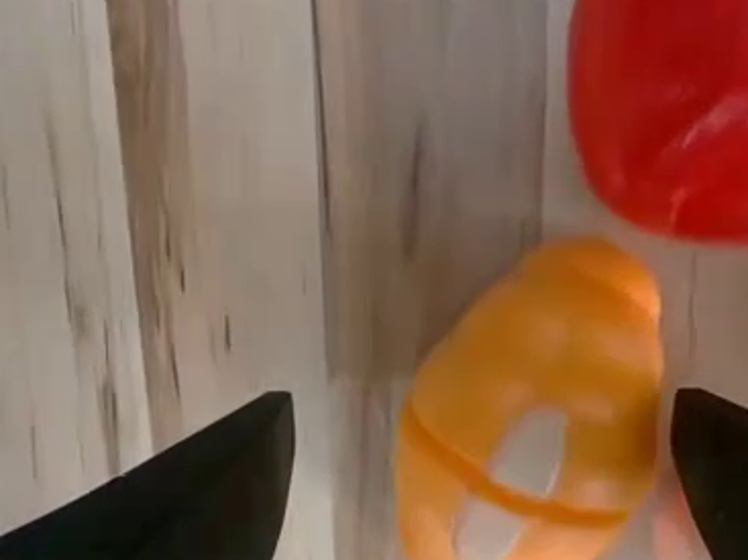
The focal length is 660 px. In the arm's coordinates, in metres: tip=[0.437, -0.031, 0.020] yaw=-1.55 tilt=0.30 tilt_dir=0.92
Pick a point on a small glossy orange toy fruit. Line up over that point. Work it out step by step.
Small glossy orange toy fruit: pixel (532, 426)
Where the gripper would land: (493, 415)
Gap right in the image ≈ 0.007 m
Gap up in the image ≈ 0.002 m
Image right, in the arm's axes = (cos(yaw), sin(yaw)) = (cos(-1.55), sin(-1.55)) = (0.021, -1.000)
Image up, in the arm's axes = (-sin(yaw), cos(yaw)) = (1.000, 0.021)
Move = gap right × image right + gap up × image up = 0.007 × (0.021, -1.000) + 0.002 × (1.000, 0.021) = (0.002, -0.007) m
New position = tip + move = (0.437, -0.031) + (0.002, -0.007) = (0.439, -0.038) m
Distance to move = √(0.002² + (-0.007)²) = 0.007 m
Lined up already (within 0.02 m)? 0.007 < 0.02, so yes
